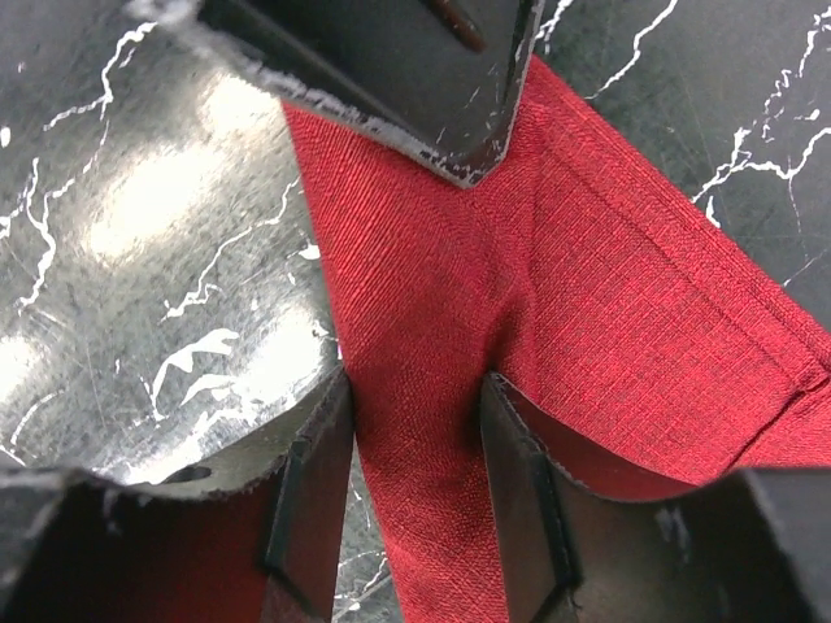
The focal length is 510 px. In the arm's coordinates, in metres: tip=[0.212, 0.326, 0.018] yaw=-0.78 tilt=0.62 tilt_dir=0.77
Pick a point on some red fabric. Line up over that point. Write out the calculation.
Red fabric: pixel (573, 275)
Spot straight below the gripper: (414, 383)
Offset right in the picture ≈ 0.047 m
Offset up in the picture ≈ 0.029 m
Picture right, in the arm's axes = (cos(yaw), sin(yaw)) = (cos(-0.78), sin(-0.78)) = (0.711, -0.703)
Picture up, in the arm's axes = (-sin(yaw), cos(yaw)) = (0.703, 0.711)
Move = offset right × picture right + offset up × picture up = 0.047 × (0.711, -0.703) + 0.029 × (0.703, 0.711) = (0.054, -0.012) m
Goal = tip + move = (0.212, 0.326) + (0.054, -0.012) = (0.266, 0.314) m
Length of the move = √(0.054² + (-0.012)²) = 0.055 m
Lined up before the move (within 0.02 m)? 0.055 ≥ 0.02, so no
